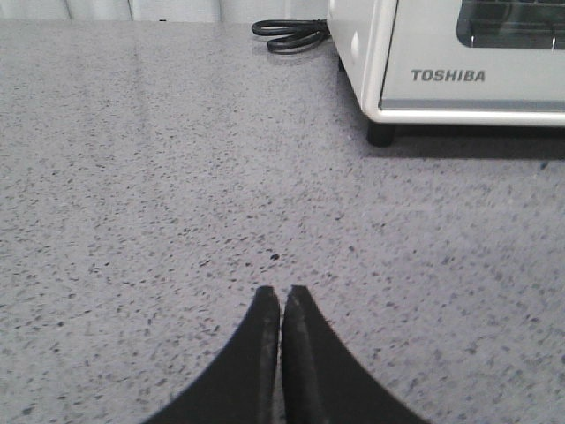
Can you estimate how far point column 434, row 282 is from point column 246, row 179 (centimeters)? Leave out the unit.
11.6
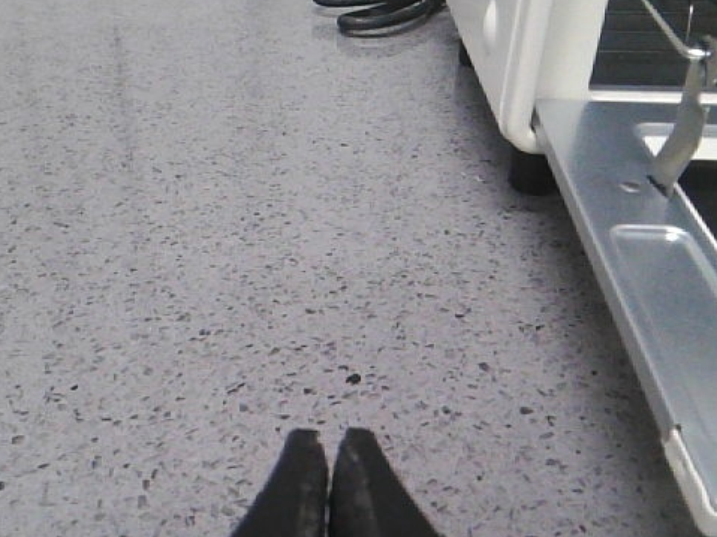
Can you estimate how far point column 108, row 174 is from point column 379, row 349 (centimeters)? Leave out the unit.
15.0
